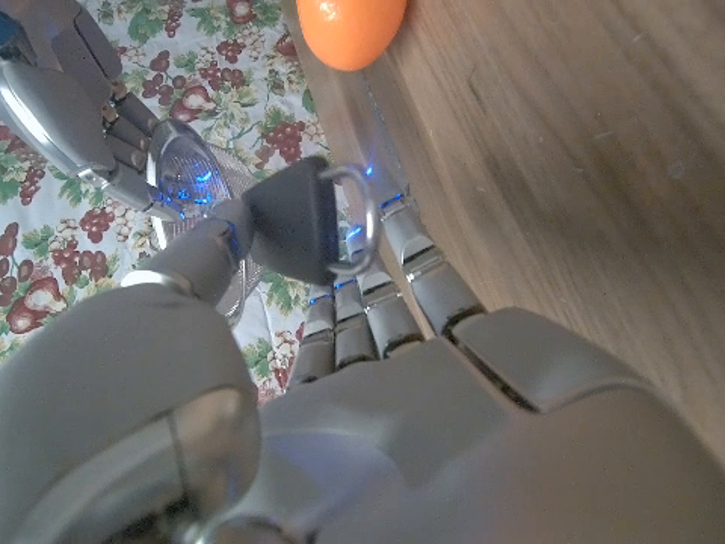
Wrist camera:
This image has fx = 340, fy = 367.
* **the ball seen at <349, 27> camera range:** 8.3 inches.
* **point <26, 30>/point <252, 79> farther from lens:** Point <252, 79>.
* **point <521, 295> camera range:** 7.9 inches.
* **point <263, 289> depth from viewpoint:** 21.4 inches.
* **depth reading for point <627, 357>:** 5.8 inches.
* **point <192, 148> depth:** 11.0 inches.
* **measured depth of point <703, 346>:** 4.7 inches.
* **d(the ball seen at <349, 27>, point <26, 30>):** 7.5 inches.
